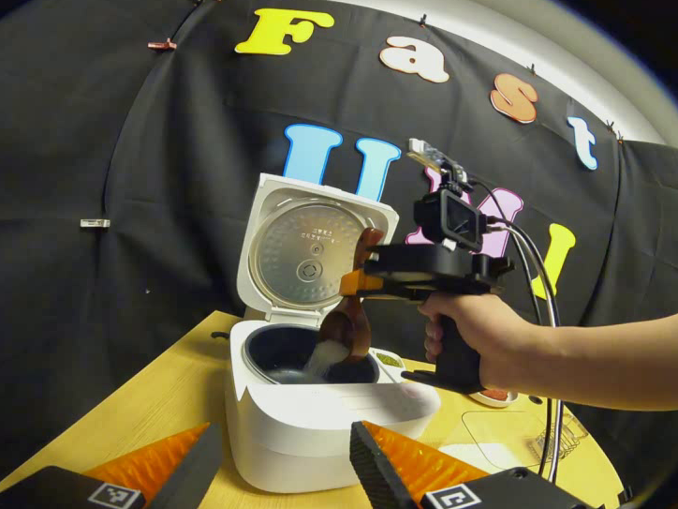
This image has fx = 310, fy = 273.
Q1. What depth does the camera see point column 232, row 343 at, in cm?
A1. 37.2

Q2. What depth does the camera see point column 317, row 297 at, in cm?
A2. 51.2

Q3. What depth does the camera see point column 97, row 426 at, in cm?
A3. 23.2

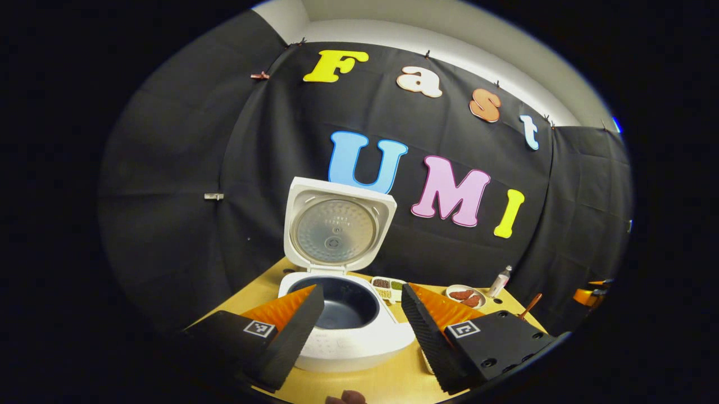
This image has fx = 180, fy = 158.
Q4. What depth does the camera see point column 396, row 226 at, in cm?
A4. 74.9

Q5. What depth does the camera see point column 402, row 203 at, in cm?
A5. 73.5

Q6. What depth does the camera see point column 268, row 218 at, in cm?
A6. 75.4

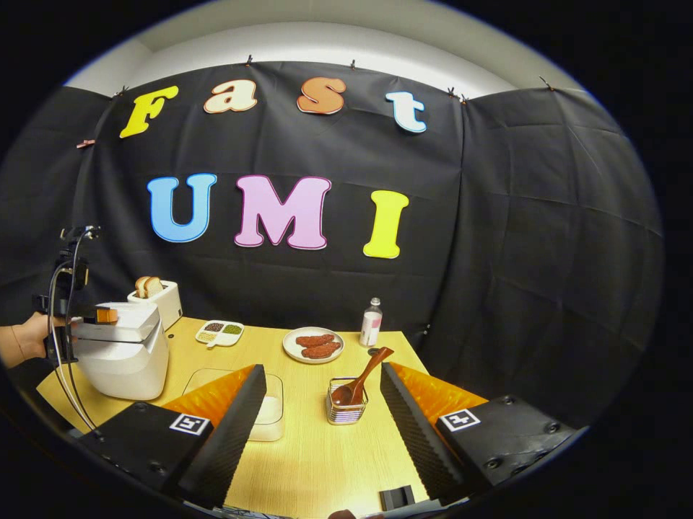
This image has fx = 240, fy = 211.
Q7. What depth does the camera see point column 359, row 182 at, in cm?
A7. 87.0

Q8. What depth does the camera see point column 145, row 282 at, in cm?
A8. 54.2

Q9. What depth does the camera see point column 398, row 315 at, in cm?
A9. 100.6

